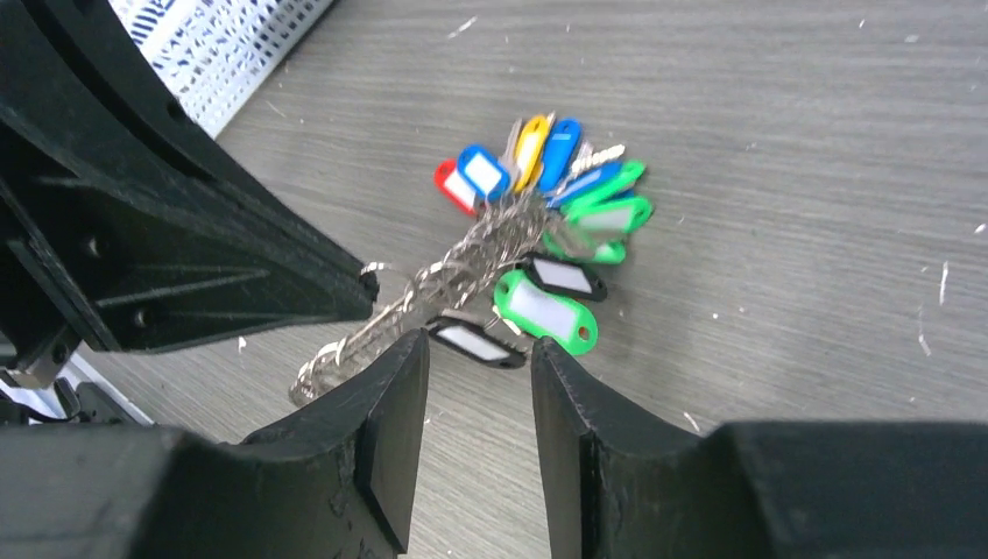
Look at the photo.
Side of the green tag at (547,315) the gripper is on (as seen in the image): left
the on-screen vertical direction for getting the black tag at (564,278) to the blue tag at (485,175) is up
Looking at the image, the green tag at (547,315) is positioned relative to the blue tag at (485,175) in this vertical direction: down.
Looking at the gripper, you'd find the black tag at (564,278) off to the right in this shot.
